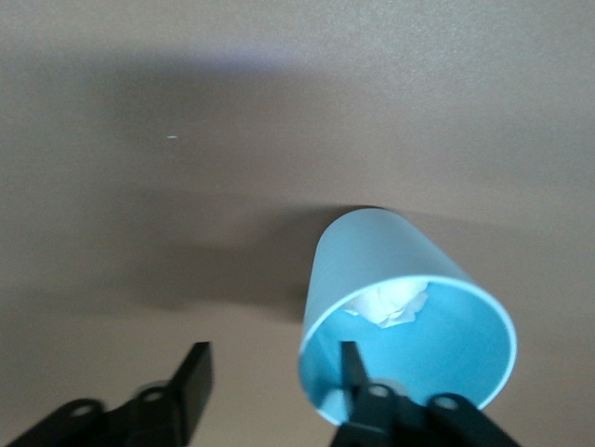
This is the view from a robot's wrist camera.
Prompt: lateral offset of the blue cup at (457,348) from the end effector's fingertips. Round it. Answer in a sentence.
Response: That's 3 in right.

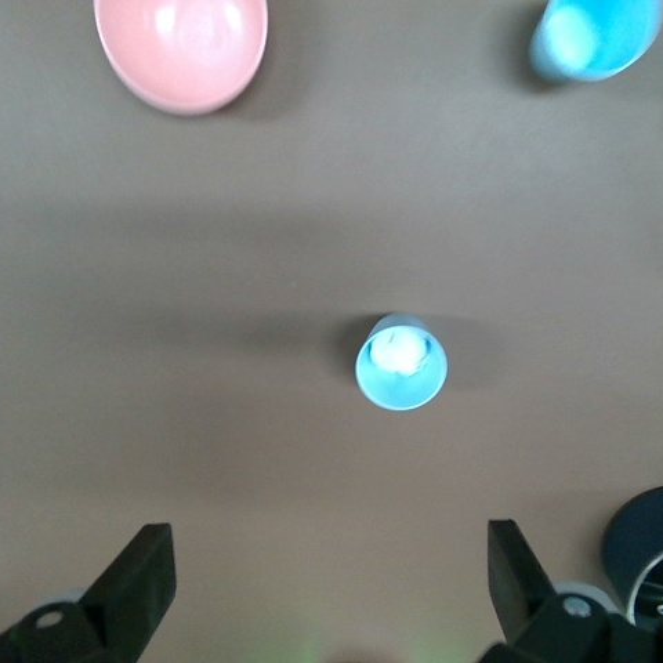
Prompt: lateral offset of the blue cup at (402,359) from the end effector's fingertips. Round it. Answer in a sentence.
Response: That's 2 in right.

